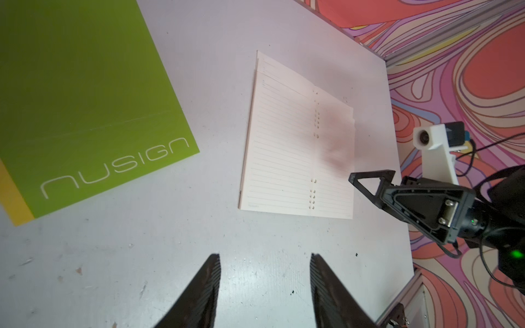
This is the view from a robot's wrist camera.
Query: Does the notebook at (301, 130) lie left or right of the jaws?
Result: right
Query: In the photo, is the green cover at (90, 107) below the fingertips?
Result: no
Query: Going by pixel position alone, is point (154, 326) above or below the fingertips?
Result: below
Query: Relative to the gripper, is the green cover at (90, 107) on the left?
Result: yes
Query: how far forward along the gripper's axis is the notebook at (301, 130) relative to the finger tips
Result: 28.0 centimeters
